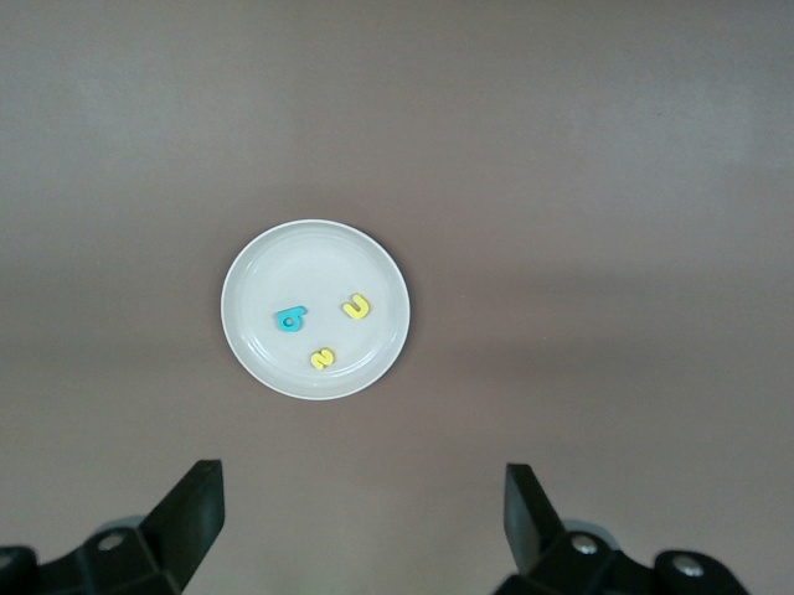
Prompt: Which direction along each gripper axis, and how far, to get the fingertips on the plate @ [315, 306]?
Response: 0.079 metres to the left, 0.009 metres up, 0.371 metres forward

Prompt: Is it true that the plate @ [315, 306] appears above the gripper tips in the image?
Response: yes

